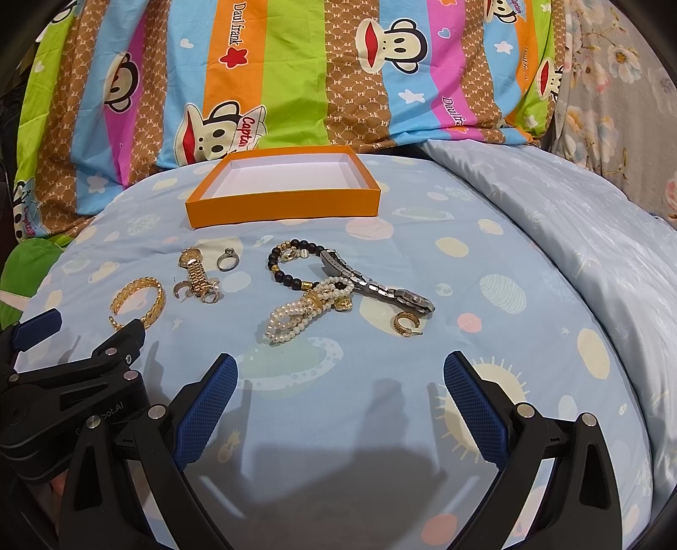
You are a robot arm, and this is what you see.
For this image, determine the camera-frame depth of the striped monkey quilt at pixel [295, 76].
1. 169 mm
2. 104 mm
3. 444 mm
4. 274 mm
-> 3. 444 mm
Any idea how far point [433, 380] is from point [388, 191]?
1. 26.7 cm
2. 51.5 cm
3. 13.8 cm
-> 1. 26.7 cm
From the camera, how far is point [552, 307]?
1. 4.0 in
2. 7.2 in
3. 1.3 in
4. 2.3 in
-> 2. 7.2 in
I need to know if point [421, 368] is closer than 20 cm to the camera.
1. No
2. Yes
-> 2. Yes
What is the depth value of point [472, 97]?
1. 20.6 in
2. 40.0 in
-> 1. 20.6 in
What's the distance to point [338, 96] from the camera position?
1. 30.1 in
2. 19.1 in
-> 2. 19.1 in
